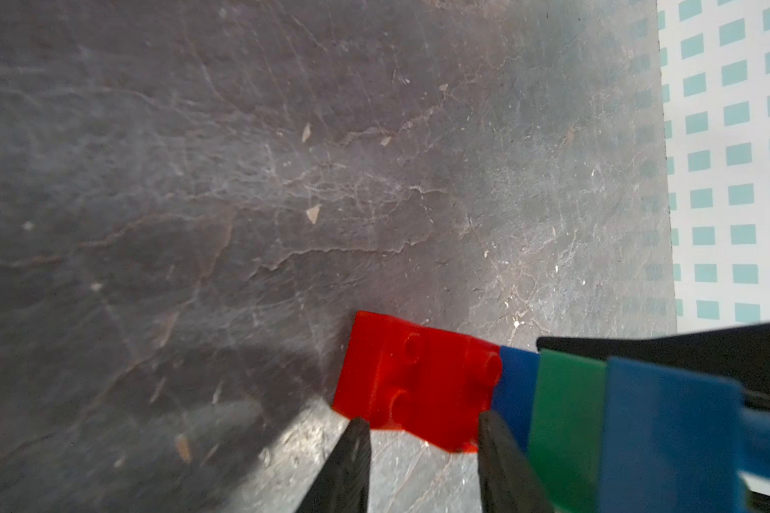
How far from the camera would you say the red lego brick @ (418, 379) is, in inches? 4.4 inches.
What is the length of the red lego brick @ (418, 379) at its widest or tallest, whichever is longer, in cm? 5.0 centimetres end to end.
